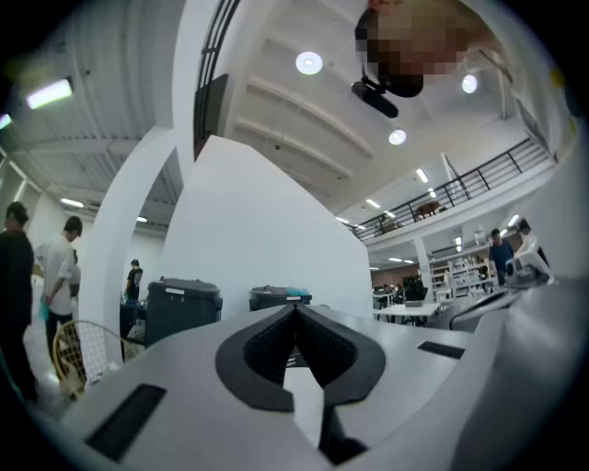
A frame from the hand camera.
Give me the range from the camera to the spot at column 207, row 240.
around 166 centimeters
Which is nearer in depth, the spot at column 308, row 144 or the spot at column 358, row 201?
the spot at column 308, row 144
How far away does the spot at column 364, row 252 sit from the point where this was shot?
around 345 centimeters
